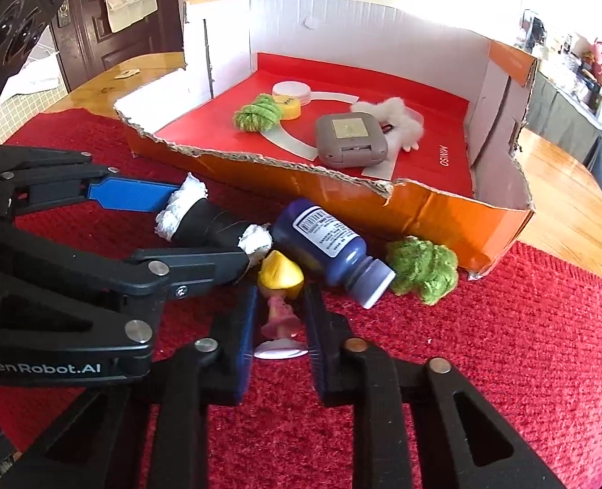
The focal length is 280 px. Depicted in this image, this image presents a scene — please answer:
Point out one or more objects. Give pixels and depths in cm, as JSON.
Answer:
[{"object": "purple bottle", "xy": [330, 249], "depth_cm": 11.5}, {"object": "small doll", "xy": [279, 294], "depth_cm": 11.6}]

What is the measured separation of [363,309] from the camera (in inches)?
4.95

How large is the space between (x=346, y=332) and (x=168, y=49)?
70.08 inches

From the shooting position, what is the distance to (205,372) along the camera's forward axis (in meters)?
0.070

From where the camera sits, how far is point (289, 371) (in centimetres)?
10.8

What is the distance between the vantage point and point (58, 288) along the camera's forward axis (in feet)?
0.192

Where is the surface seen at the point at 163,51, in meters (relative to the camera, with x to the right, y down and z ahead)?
(-0.783, -1.109, 1.153)

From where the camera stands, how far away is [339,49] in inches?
9.76

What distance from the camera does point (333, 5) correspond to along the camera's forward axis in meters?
0.210

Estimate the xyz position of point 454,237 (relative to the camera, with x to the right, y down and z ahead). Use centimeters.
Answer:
(7.3, -0.2, 11.6)

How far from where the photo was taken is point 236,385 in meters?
0.069

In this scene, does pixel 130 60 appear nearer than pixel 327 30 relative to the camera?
No

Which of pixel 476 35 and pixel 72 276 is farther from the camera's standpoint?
pixel 476 35

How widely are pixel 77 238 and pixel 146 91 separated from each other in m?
0.131

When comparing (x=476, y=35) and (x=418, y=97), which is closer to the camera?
(x=476, y=35)

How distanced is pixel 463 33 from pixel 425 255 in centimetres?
24.1

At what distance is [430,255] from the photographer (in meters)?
0.119

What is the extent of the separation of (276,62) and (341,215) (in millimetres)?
253
